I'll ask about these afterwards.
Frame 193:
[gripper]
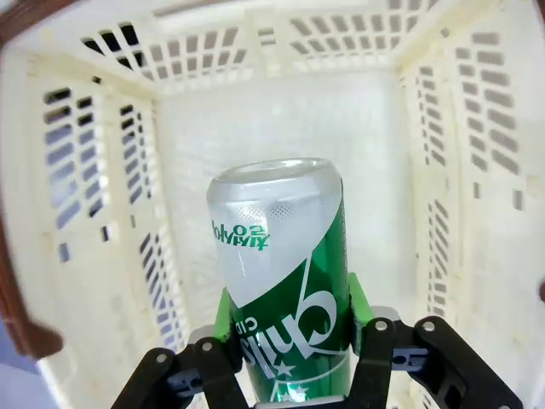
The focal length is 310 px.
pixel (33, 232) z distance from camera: 110 mm.
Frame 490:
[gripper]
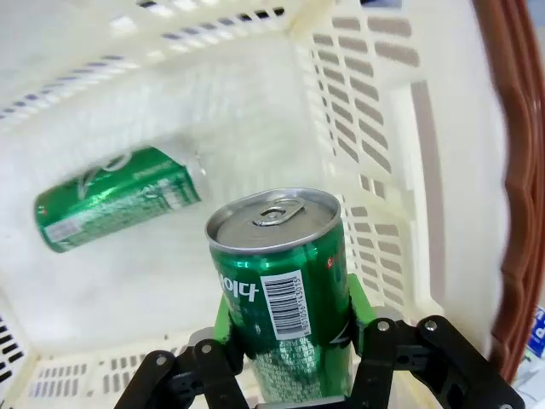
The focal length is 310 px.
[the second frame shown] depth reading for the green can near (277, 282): 95 mm.
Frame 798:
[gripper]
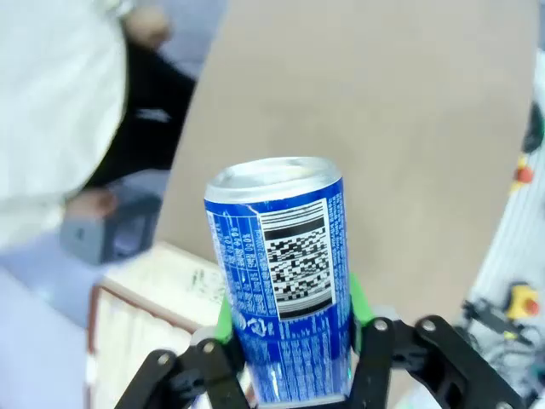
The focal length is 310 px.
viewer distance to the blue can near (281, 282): 100 mm.
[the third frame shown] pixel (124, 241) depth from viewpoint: 1305 mm.
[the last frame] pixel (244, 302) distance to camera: 106 mm.
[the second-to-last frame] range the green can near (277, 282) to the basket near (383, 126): 93 mm.
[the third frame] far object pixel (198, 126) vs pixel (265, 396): Pixel (198, 126).
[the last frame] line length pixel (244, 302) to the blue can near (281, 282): 17 mm.
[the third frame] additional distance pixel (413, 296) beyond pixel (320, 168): 405 mm.
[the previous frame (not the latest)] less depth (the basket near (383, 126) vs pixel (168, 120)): The basket near (383, 126).
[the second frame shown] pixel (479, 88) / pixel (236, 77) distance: 192 mm.
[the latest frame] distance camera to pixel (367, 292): 517 mm.
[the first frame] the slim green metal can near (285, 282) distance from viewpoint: 101 mm.
